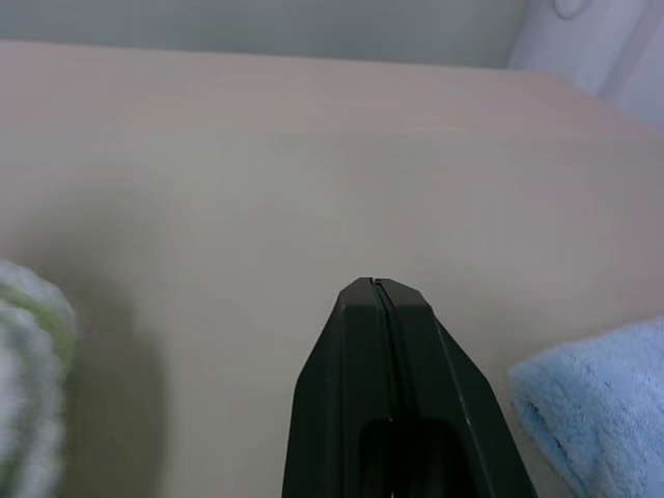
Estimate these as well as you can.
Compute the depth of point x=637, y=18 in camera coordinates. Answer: The distance from the camera to point x=637, y=18 comes out to 494mm.
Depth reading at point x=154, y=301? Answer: Point x=154, y=301 has a depth from the camera of 169mm.
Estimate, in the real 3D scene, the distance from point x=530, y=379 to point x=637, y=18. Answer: A straight line from point x=530, y=379 to point x=637, y=18 would be 569mm long.
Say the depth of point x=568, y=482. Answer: The camera sees point x=568, y=482 at a depth of 132mm.
